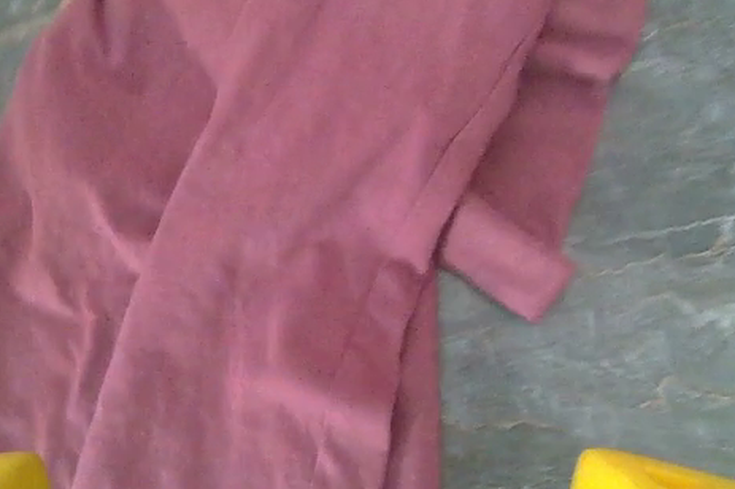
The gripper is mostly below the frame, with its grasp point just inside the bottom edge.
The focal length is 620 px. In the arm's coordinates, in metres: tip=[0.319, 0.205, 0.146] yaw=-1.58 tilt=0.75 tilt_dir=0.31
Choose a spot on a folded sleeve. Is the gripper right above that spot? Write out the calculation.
Folded sleeve: at (508, 259)
Going straight down, the gripper lands at: (414, 438)
Offset right in the image: about 0.035 m
Offset up in the image: about 0.059 m
Image right, in the arm's axes = (cos(yaw), sin(yaw)) = (cos(-1.58), sin(-1.58)) = (-0.009, -1.000)
Image up, in the arm's axes = (-sin(yaw), cos(yaw)) = (1.000, -0.009)
Move = offset right * image right + offset up * image up = 0.035 * (-0.009, -1.000) + 0.059 * (1.000, -0.009) = (0.059, -0.036) m
Goal = tip + move = (0.319, 0.205) + (0.059, -0.036) = (0.378, 0.169) m
Distance to move = sqrt(0.059^2 + (-0.036)^2) = 0.069 m
Lined up (within 0.02 m)? 0.069 >= 0.02, so no
